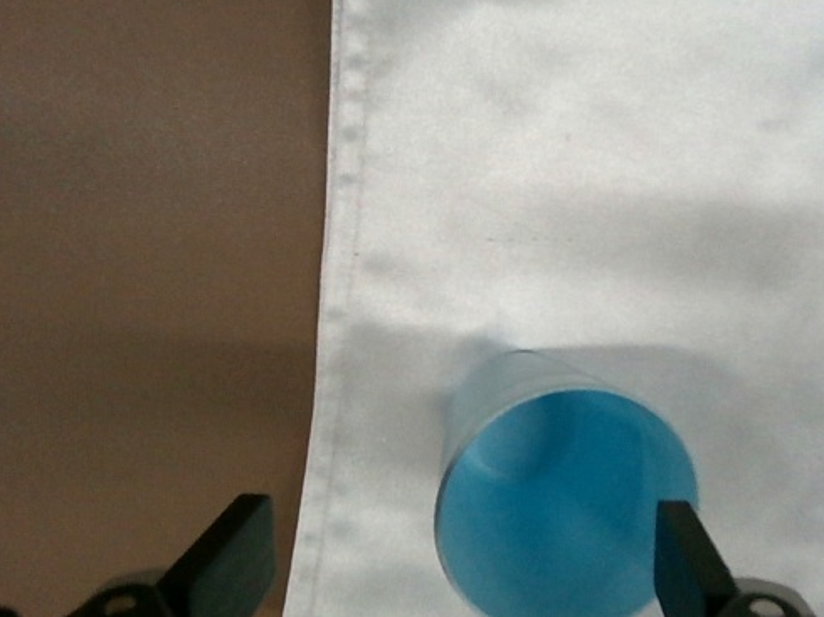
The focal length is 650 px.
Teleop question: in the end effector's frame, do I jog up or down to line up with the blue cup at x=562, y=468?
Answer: Down.
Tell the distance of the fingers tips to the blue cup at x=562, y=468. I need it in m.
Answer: 0.105 m.
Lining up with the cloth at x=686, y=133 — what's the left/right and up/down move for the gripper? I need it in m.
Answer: 0.080 m right / 0.112 m up.
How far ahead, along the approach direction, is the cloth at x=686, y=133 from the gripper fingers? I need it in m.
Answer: 0.099 m.
